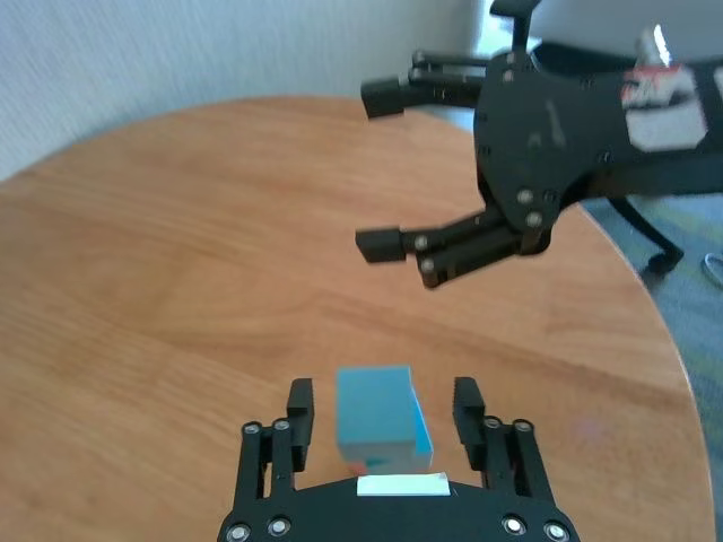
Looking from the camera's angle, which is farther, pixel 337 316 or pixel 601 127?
pixel 337 316

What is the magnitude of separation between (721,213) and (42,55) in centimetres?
164.9

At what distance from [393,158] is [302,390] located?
27.9 cm

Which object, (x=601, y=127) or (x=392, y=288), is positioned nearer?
(x=601, y=127)

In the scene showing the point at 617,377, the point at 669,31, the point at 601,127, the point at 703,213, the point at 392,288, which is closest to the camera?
the point at 601,127

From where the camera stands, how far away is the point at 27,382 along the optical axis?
0.944 feet

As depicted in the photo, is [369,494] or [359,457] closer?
[369,494]

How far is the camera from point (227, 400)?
0.271 m

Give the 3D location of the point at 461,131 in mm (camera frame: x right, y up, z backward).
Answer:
(99, 135, -414)

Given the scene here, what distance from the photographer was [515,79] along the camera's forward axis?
0.183 m

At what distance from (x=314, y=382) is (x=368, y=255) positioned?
12.3 centimetres

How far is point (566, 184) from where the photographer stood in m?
0.161

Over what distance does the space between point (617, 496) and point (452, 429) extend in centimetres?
8.7

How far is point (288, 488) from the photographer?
119 mm

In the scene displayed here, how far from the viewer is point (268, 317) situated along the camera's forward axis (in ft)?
1.001

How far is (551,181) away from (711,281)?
1335mm

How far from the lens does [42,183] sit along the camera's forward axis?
1.353 ft

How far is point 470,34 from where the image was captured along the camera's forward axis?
1093mm

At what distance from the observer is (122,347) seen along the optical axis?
299 millimetres

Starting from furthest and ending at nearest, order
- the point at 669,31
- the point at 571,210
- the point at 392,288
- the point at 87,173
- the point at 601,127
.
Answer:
the point at 669,31 → the point at 87,173 → the point at 571,210 → the point at 392,288 → the point at 601,127

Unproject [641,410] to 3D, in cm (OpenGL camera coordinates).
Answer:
(16.2, -7.7, -25.0)

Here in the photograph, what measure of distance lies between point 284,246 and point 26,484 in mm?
214

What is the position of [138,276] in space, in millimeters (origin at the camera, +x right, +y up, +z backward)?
(-166, 0, -336)
